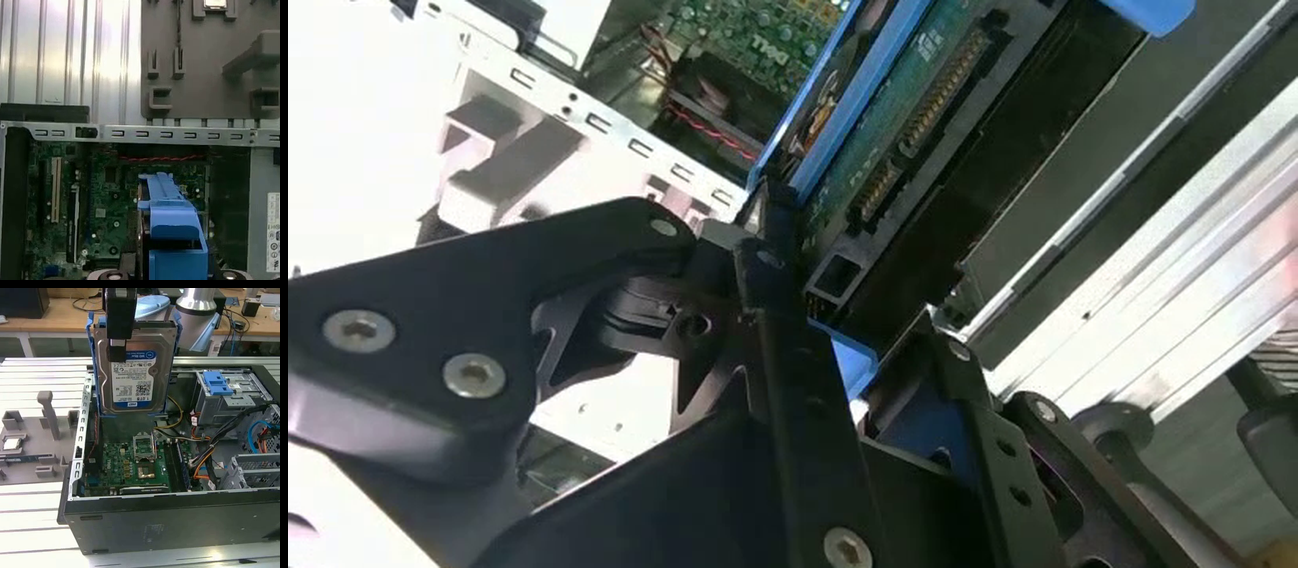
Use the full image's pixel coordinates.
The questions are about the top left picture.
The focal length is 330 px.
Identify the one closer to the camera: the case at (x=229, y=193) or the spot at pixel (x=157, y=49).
The case at (x=229, y=193) is in front.
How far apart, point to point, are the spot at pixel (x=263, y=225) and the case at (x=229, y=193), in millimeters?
Looks like 69 mm.
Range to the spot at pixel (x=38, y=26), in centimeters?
46.7 cm, roughly.
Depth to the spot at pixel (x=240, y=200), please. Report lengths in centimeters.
34.3 cm from the camera.
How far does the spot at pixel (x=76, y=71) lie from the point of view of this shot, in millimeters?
Approximately 468 mm.
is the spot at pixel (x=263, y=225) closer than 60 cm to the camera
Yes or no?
yes
